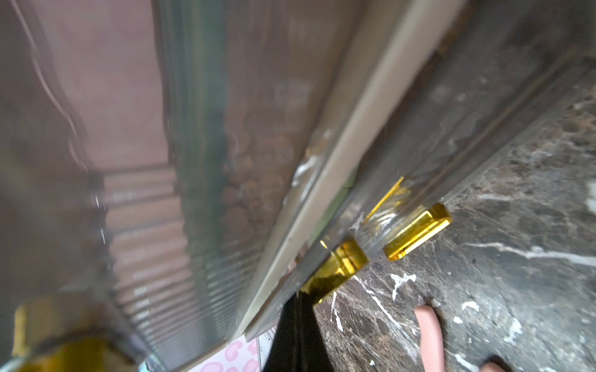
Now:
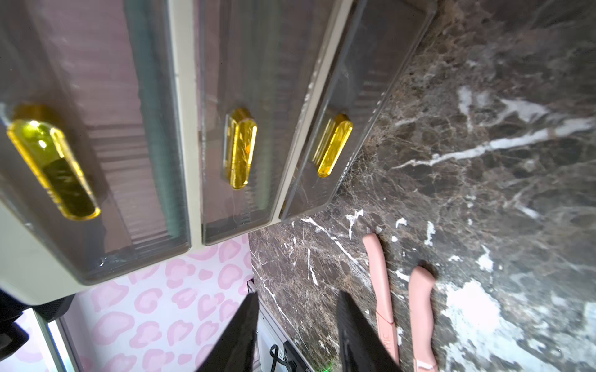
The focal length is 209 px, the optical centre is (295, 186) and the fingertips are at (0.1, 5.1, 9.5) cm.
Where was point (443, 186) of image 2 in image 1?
[543, 286]
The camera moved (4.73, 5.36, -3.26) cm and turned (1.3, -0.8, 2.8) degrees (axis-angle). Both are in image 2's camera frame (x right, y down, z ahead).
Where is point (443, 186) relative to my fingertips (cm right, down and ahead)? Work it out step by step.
Match in image 1: (543, 286)
Lens distortion: small
Without the rotation = (543, 286) rotated by (-1.3, 0.8, -2.8) degrees = (558, 281)
Disparity in x = 558 - 443 = 115 px
Pixels from centre = 558 - 295 = 263 px
Depth = (focal length * move right - pixels from centre * move ahead) / disparity = (209 * 4.73 - 263 * (-3.26)) / 115 = (988.57 - (-857.38)) / 115 = 1845.95 / 115 = 16.1 cm
Right of the camera = (x - centre x) * depth / focal length = (443 - 295) * 16.1 / 209 = 11.4 cm
Down from the camera = (y - centre y) * depth / focal length = (186 - 186) * 16.1 / 209 = 0.0 cm
From the fingertips = (right, down, depth) - fingertips = (11.4, 0.0, 16.1) - (0.1, 5.1, 9.5) = (11.3, -5.1, 6.6) cm
Is that point where the fingertips would close? no
